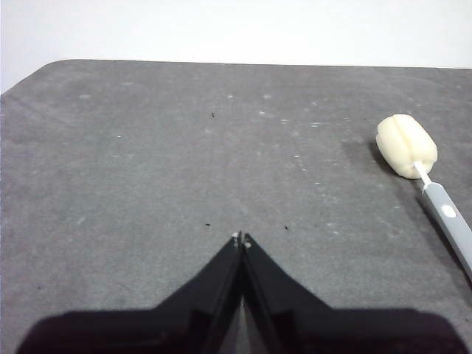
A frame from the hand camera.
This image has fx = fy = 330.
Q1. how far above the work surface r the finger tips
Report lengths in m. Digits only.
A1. 0.116

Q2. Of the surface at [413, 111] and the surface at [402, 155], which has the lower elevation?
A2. surface at [413, 111]

